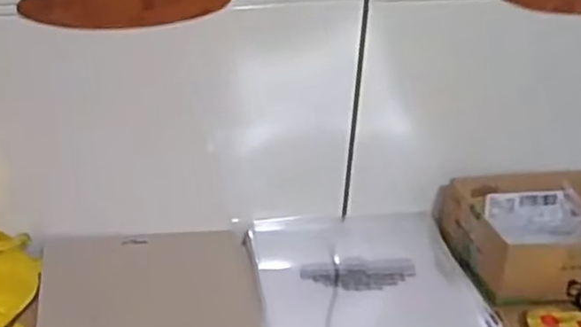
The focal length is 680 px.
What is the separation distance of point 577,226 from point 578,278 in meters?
0.098

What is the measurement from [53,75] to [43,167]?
0.097 metres

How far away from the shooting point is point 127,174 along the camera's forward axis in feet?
2.330

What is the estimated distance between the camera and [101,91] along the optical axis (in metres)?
0.669

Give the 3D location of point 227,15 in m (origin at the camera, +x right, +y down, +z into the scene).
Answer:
(-0.064, -0.149, 0.673)

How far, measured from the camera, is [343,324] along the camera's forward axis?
0.835 meters

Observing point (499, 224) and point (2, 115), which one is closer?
point (2, 115)

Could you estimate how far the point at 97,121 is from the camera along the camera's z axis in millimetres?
678

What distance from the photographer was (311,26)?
0.679 metres

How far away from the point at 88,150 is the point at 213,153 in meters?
0.137

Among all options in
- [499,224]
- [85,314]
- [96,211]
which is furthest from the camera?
[499,224]

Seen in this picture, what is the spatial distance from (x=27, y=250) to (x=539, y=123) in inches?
44.91

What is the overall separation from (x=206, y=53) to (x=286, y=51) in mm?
82

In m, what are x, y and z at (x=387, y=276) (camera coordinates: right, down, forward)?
(0.094, 0.112, 0.711)

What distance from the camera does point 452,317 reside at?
0.808 m

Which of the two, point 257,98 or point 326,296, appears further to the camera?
point 326,296

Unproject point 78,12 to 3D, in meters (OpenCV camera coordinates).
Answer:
(-0.194, -0.138, 0.593)

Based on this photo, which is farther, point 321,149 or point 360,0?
point 321,149

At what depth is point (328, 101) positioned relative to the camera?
0.720 metres

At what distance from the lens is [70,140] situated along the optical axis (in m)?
0.673

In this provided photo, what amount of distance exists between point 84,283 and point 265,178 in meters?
0.226

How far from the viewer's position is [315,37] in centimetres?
68.4

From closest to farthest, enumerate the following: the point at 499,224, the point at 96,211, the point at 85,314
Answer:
the point at 85,314 → the point at 96,211 → the point at 499,224
